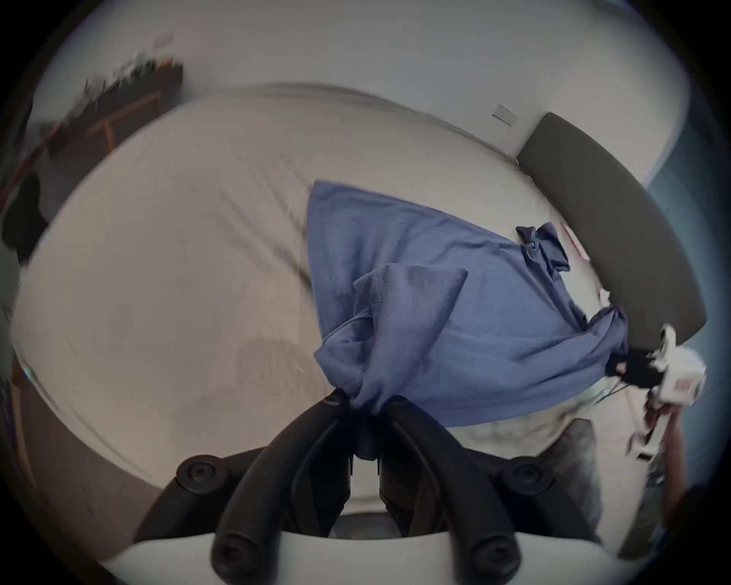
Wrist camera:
| camera-to-pixel (225,154) distance | 11.9 inches. |
| closer one (pixel (404,232), pixel (502,205)) | Pixel (404,232). |
| measured distance pixel (509,181) to pixel (497,303) | 29.3 inches. |
| pixel (497,303) distance from lens | 10.9 inches. |
| pixel (467,152) distance to camera | 27.5 inches. |
| camera depth of pixel (509,181) | 27.0 inches. |
| pixel (417,228) z distance from camera | 12.3 inches. |
| dist pixel (502,205) to pixel (404,232) | 16.5 inches. |
